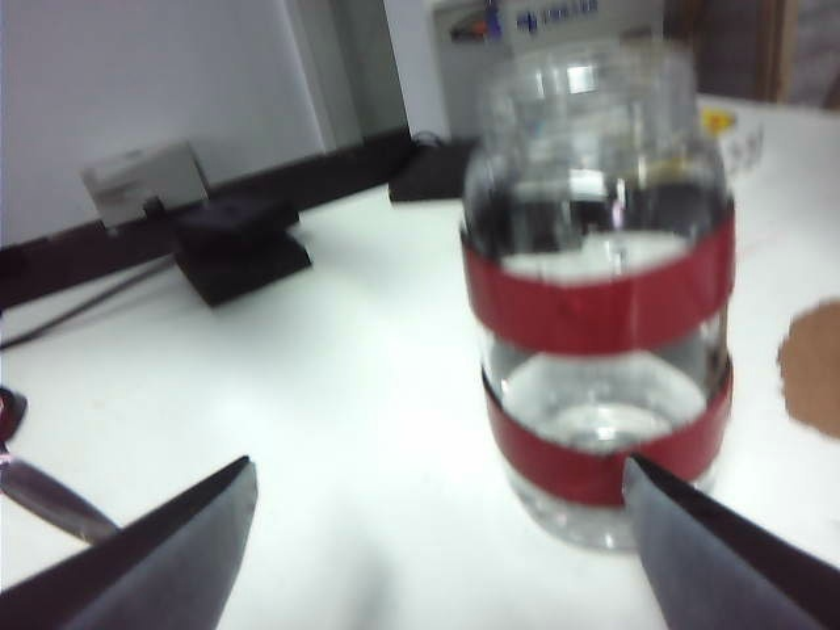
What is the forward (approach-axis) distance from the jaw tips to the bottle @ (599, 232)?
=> 4.7 centimeters.
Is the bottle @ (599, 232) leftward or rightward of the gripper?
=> Right.
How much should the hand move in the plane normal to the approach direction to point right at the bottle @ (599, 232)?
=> 4.2 centimeters to the right, 3.4 centimeters up.
